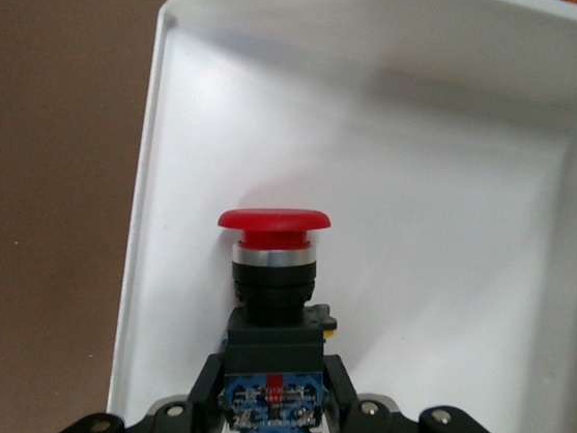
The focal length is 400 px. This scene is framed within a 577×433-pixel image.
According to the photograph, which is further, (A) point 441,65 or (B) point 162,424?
(A) point 441,65

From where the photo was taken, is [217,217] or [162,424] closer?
[162,424]

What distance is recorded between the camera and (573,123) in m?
0.214

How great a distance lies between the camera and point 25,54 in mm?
282

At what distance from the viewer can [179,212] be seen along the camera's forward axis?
0.628 ft

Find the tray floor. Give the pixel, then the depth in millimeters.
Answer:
(433, 247), 212 millimeters

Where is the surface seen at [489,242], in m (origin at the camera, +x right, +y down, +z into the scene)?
(0.111, 0.015, 0.216)

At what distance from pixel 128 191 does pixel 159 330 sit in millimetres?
138

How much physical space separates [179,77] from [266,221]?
9.5 cm

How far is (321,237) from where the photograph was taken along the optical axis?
0.661 ft

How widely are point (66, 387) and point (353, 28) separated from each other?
308mm

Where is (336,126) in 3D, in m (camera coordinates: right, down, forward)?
(0.024, -0.045, 0.202)

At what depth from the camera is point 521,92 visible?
205 mm

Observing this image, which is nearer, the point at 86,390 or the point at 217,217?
the point at 217,217

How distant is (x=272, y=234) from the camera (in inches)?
5.53

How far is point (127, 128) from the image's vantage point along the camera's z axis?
29.4 cm

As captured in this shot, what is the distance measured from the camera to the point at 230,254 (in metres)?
0.195

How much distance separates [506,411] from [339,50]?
21.8 cm
